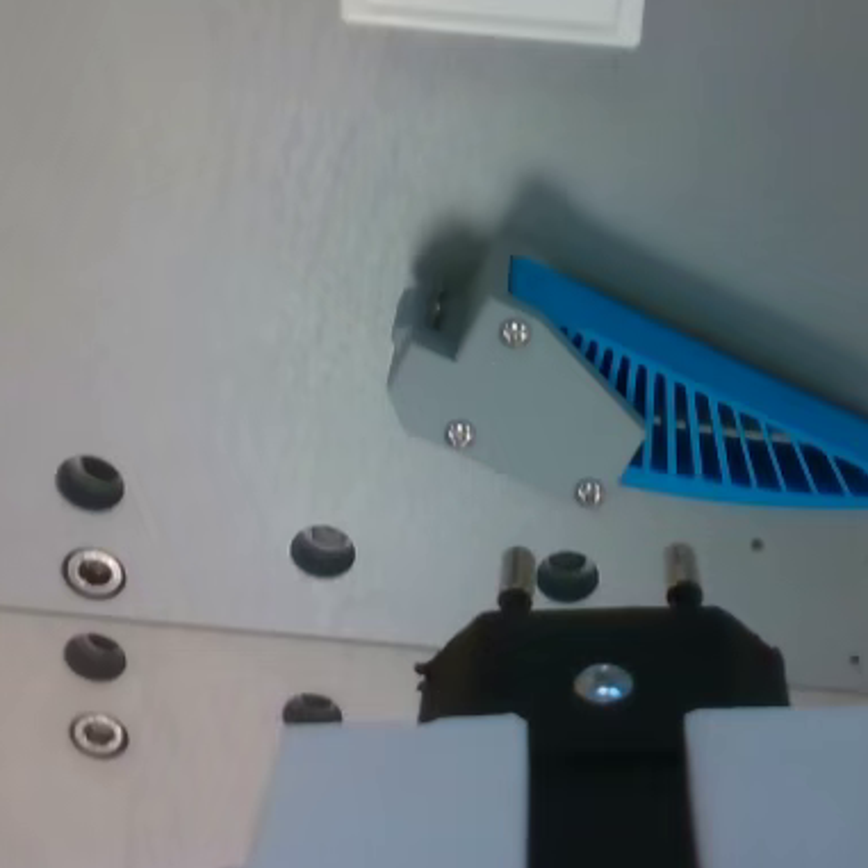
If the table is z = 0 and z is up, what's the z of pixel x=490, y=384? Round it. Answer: around 4 centimeters
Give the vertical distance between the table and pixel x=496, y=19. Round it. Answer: around 5 centimeters
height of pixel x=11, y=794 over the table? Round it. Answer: around 0 centimeters
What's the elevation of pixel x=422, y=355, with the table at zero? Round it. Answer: around 4 centimeters
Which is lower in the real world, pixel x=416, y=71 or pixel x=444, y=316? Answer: pixel x=416, y=71
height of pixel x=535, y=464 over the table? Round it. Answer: around 4 centimeters
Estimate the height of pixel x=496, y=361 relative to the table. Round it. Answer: around 4 centimeters
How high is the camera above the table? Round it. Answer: around 33 centimeters
